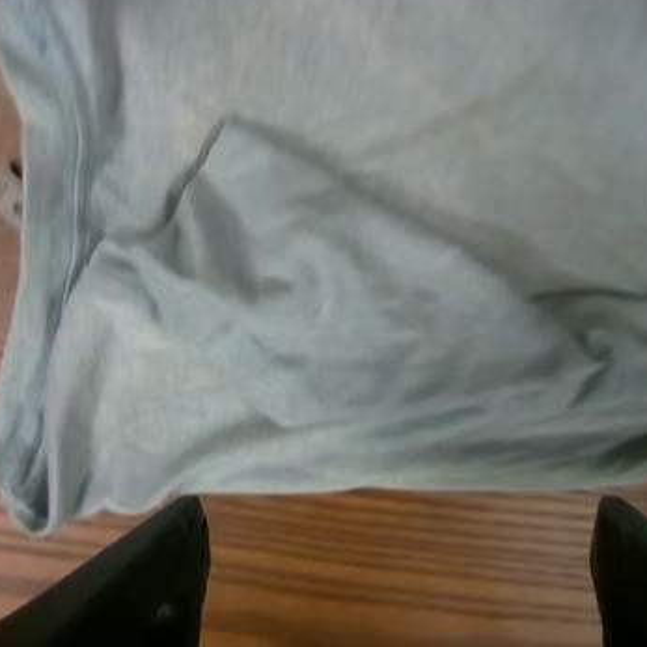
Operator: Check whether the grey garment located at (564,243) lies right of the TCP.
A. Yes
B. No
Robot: A. Yes
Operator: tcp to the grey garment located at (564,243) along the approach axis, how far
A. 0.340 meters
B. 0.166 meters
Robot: B. 0.166 meters
